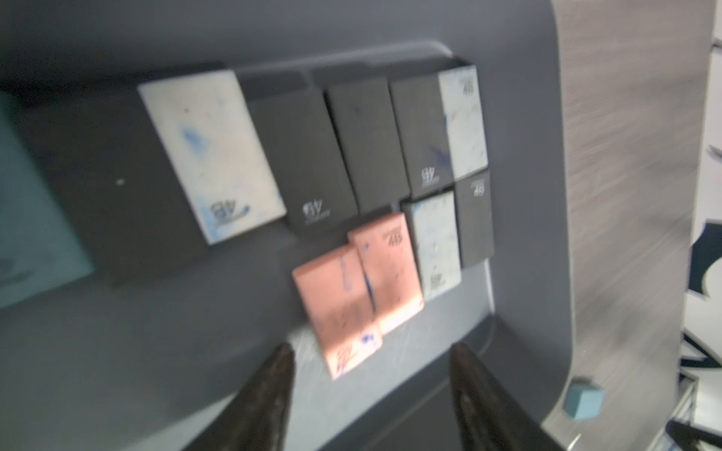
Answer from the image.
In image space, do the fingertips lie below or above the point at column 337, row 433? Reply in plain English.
The fingertips appear above the point at column 337, row 433 in the image.
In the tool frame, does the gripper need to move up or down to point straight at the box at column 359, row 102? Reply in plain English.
In the gripper's own frame, pointing straight at the box at column 359, row 102 requires the gripper to move up.
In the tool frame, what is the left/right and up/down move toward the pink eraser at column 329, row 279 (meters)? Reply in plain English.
To center the pink eraser at column 329, row 279 on the tool axis, the gripper moves 0.014 meters to the left and 0.027 meters up.
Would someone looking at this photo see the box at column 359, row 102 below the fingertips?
No.
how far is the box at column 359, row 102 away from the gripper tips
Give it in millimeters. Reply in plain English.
Measured from the fingertips, the box at column 359, row 102 is 89 millimeters away.
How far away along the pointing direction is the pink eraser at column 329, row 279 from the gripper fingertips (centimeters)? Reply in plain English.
The approach-axis offset between the TCP and the pink eraser at column 329, row 279 is 1.1 centimeters.
